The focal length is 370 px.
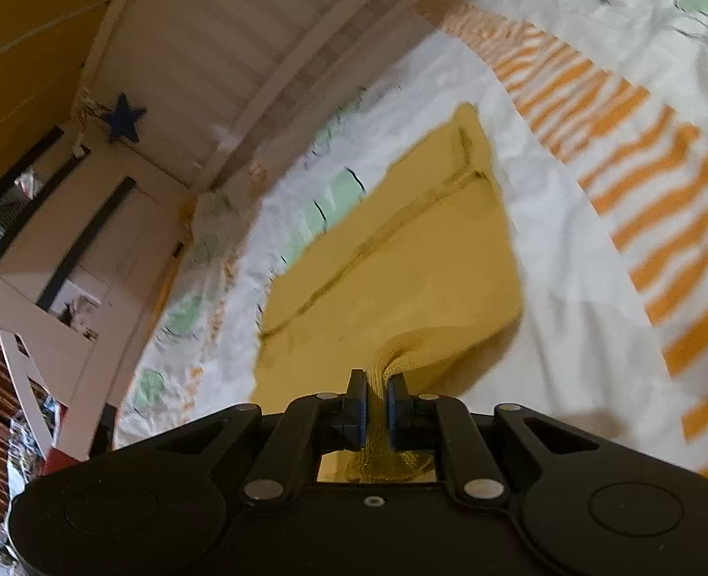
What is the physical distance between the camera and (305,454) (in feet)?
0.226

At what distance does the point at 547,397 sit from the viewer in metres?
0.162

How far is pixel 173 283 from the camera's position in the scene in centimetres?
113.0

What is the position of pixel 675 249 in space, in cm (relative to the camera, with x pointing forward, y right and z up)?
(13.5, 15.9, 2.0)

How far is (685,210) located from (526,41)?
1.119 feet

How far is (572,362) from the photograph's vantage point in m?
0.161

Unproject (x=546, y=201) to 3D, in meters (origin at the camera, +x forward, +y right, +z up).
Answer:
(0.229, 0.131, 0.060)

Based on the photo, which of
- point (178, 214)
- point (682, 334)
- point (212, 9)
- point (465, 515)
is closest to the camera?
point (465, 515)

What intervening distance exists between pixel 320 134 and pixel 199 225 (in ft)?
1.866

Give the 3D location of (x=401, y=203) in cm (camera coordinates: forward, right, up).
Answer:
(39.1, 5.0, 8.9)

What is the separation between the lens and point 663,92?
161 millimetres

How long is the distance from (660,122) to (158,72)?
5.030 feet

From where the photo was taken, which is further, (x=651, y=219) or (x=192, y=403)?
(x=192, y=403)

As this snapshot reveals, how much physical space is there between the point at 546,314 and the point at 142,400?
0.910 metres

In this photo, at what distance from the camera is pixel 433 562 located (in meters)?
0.040

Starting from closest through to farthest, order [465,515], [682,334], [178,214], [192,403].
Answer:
[465,515]
[682,334]
[192,403]
[178,214]

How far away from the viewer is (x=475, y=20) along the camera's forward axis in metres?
0.541

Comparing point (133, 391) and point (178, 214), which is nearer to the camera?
point (133, 391)

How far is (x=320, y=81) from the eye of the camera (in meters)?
1.096

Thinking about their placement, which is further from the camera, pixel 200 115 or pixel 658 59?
pixel 200 115

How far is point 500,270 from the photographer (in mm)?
228

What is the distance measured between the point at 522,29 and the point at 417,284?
1.277 feet

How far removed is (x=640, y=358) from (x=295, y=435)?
152 millimetres
